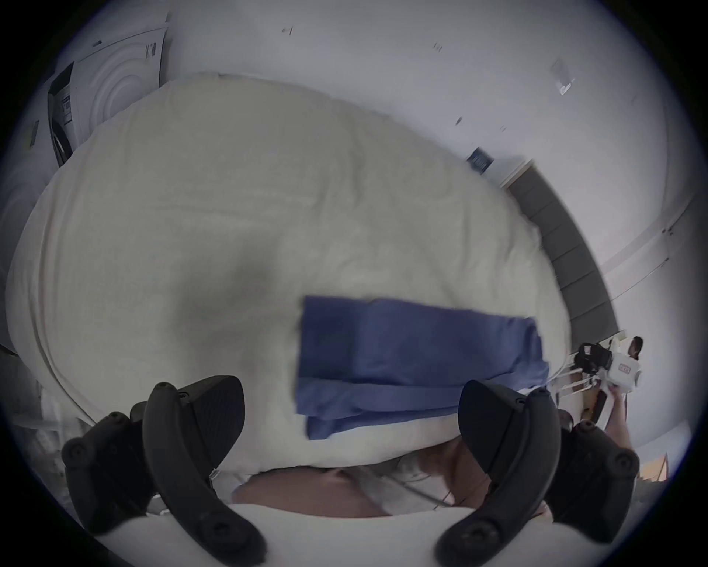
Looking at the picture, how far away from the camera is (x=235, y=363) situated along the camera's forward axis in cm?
18.8

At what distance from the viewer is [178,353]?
16.3 centimetres

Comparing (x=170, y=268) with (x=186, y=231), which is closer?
(x=170, y=268)

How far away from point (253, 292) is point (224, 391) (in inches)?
6.86

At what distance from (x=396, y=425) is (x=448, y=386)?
0.347ft

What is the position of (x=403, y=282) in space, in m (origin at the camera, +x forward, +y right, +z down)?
(0.329, 0.079, -0.003)

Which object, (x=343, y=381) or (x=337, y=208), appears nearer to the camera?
(x=343, y=381)

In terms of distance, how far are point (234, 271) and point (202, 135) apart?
0.344 meters

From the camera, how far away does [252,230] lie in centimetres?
25.6

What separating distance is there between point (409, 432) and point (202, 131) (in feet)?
2.204

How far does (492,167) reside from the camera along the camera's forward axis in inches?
41.99

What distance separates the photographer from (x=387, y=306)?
0.292 m

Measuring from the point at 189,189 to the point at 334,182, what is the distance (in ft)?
0.835

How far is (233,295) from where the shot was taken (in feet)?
0.706

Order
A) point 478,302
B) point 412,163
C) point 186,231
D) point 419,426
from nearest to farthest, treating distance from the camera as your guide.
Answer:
point 186,231 → point 419,426 → point 478,302 → point 412,163

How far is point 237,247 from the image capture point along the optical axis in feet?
0.782

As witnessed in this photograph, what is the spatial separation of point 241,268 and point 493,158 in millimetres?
1535

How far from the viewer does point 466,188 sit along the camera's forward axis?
69.2cm

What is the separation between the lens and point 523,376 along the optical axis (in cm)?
36.4

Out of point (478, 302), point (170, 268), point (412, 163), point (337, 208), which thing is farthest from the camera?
point (412, 163)

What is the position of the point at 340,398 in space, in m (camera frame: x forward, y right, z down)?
(0.217, -0.016, 0.131)

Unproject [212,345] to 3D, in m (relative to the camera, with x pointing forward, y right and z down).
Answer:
(0.185, -0.151, 0.066)

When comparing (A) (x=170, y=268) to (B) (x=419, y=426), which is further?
(B) (x=419, y=426)
